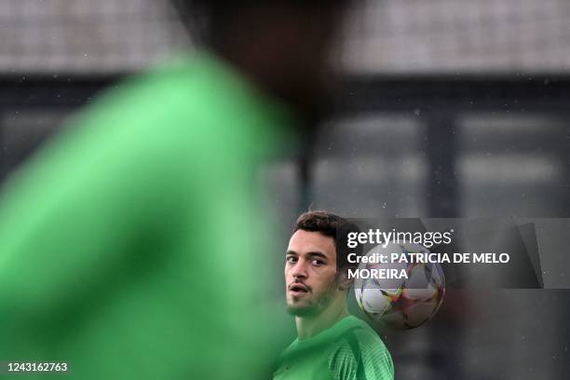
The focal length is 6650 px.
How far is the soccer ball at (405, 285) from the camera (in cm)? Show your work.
Opposite edges: (354, 285), (445, 285)
Actual size ≈ 22.7 cm
Size in the image = 445 − 354 = 91 px
Depth = focal length × actual size ÷ size in the image = 6650 × 22.7 ÷ 91 = 1658.8 cm
